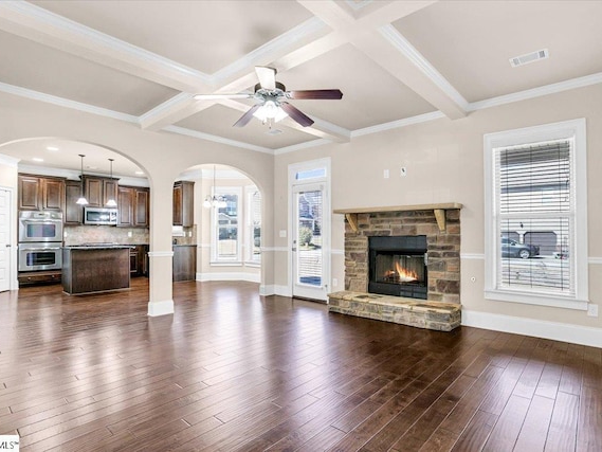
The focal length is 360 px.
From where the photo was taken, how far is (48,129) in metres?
4.36

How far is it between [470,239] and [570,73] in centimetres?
211

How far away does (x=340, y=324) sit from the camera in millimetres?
4770

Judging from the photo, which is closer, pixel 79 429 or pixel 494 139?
pixel 79 429

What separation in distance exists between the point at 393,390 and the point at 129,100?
4.35 meters

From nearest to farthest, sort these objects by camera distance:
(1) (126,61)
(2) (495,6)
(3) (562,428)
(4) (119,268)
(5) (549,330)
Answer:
(3) (562,428), (2) (495,6), (1) (126,61), (5) (549,330), (4) (119,268)

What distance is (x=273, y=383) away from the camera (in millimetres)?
2898

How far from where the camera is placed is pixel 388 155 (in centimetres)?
553

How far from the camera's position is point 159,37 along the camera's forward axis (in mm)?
3036

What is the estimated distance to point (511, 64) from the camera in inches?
140

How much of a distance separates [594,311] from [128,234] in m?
10.5

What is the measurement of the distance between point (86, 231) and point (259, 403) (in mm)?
9051

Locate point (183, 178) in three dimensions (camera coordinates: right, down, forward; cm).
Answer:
(-312, -127, 958)

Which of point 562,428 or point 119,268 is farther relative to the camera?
point 119,268

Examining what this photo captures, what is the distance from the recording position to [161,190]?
5.46 meters

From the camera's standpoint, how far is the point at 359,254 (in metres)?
5.82

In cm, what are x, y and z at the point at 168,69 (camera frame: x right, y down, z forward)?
(-127, -151, 347)

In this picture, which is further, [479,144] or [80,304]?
[80,304]

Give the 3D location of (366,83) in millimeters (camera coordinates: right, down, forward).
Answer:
(731, -1587, 3973)

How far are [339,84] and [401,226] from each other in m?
2.35

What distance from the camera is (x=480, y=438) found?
212 cm

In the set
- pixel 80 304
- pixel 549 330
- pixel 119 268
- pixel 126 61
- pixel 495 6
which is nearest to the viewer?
pixel 495 6

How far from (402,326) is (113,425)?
11.3 feet
